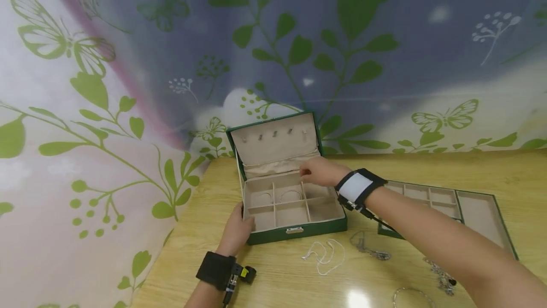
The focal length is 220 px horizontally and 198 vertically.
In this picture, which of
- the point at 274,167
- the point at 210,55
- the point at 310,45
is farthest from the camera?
the point at 274,167

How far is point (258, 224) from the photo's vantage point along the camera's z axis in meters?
0.529

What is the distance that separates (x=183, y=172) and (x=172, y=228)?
16.8 centimetres

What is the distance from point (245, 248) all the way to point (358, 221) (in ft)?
0.874

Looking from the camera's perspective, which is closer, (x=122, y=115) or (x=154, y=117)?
(x=122, y=115)

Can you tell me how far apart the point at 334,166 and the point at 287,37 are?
294 mm

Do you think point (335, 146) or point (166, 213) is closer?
point (166, 213)

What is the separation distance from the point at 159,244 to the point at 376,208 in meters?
0.504

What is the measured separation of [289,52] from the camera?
443mm

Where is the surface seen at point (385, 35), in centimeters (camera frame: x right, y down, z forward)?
(20.3, -23.9, 39.2)

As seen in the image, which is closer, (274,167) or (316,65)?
(316,65)

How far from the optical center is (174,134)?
2.071 ft

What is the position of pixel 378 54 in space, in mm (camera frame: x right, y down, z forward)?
(200, -213, 412)

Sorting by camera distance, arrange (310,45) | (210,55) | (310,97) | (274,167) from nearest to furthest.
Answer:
(310,45) < (210,55) < (310,97) < (274,167)

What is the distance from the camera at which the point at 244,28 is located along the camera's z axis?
42.4cm

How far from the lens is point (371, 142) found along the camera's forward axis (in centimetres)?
58.1

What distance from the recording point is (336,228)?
1.565 feet

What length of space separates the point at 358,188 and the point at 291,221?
23.8 cm

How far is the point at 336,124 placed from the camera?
56.6 cm

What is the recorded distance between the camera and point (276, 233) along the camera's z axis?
501mm

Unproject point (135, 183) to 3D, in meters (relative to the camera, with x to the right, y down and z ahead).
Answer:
(-0.295, 0.070, 0.458)

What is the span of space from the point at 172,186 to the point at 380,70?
576mm

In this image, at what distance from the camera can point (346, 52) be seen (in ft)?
1.375
